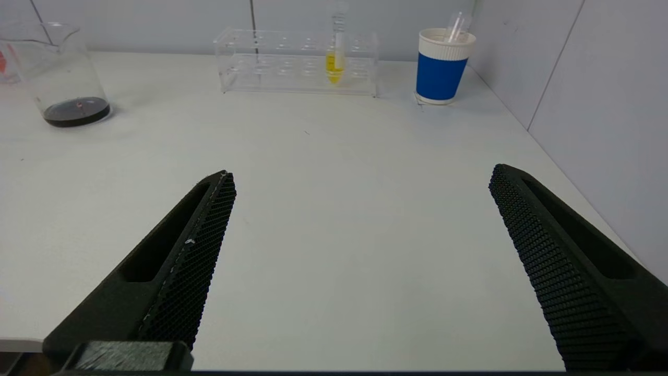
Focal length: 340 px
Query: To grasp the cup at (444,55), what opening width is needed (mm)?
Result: 63 millimeters
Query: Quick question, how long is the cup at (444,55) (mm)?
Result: 109 millimeters
